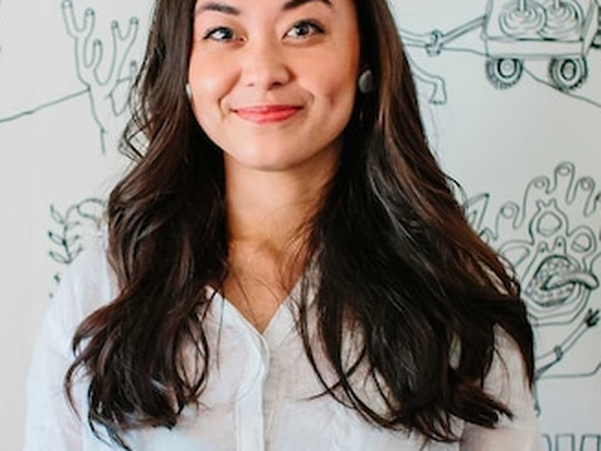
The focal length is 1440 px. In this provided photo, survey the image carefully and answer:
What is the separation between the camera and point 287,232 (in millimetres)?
1480

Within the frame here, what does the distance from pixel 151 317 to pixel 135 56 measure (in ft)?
1.91

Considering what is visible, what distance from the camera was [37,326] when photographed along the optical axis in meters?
1.90

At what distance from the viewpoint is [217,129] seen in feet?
4.64

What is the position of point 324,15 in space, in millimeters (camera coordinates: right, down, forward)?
(23, -207, 1425)

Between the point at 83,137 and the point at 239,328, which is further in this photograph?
the point at 83,137

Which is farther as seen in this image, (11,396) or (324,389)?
(11,396)

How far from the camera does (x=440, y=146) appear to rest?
1.91 m

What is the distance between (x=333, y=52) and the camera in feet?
4.65

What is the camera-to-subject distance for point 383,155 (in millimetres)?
1449

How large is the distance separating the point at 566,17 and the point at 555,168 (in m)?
0.20

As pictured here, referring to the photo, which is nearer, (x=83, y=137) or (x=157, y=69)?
(x=157, y=69)

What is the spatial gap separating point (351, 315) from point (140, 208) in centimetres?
24

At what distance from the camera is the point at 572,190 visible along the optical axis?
1.91 m

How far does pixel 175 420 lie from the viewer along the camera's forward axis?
1366 mm

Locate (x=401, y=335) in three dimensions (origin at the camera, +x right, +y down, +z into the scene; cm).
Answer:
(10, 11, 140)

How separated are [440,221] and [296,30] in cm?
24

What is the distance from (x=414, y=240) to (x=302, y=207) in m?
0.12

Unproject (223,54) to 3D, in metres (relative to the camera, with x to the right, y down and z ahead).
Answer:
(-0.08, -0.17, 1.41)

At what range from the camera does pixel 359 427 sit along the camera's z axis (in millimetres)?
1378

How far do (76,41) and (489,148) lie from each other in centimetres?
56
